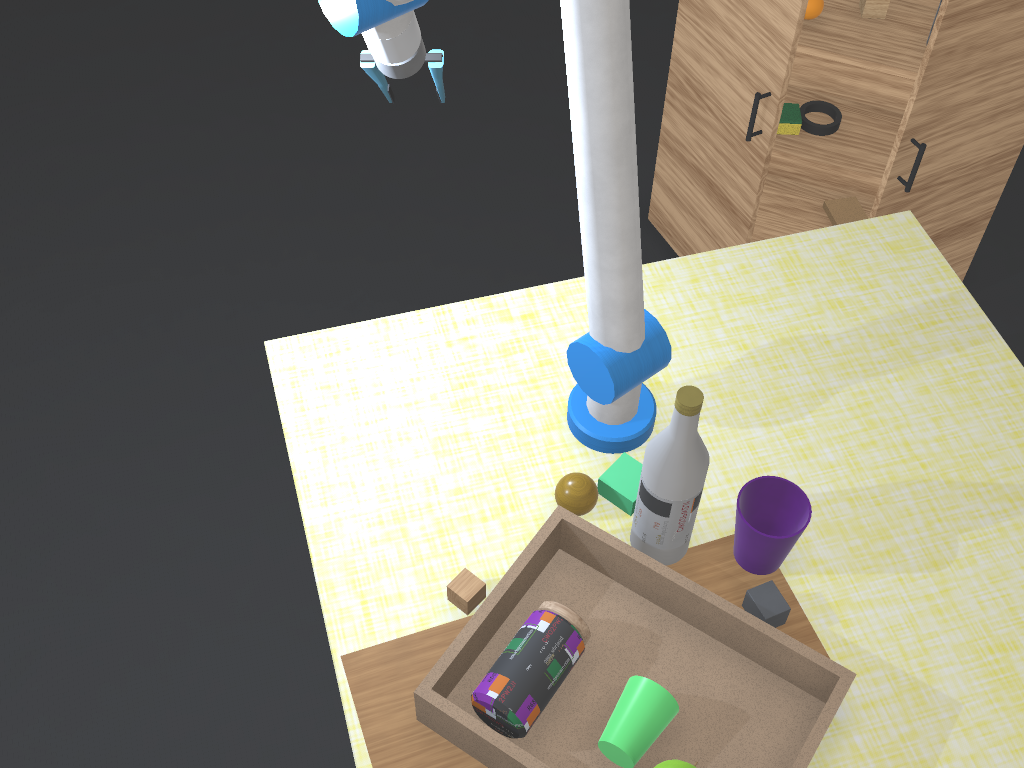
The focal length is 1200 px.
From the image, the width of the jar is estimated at 7 centimeters.
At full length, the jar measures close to 16 centimeters.
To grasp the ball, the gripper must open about 5 centimeters.
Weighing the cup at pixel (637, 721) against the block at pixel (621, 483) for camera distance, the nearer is the cup.
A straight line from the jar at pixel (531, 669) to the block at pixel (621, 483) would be 31 centimeters long.
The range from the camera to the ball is 153 centimeters.
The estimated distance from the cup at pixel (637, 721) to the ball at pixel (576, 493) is 31 centimeters.
